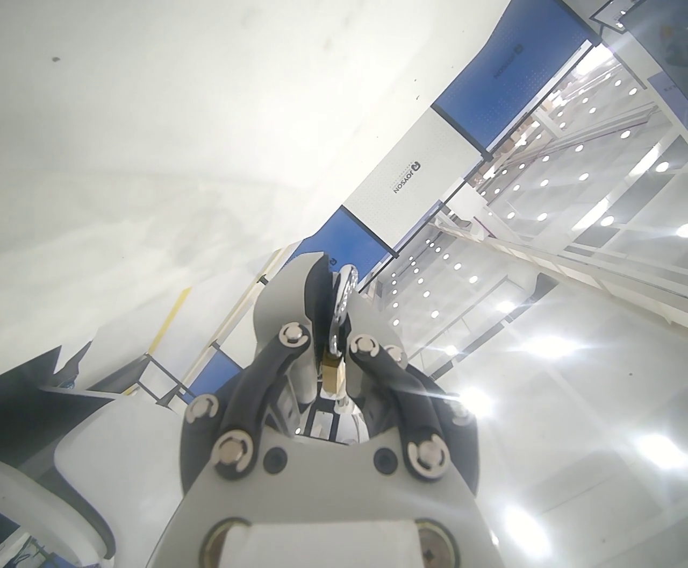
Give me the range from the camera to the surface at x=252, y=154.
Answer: roughly 0.17 meters
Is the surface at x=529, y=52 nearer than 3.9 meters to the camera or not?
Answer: yes
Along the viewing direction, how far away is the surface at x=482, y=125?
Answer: roughly 2.59 meters
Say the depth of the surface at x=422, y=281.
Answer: roughly 7.56 meters
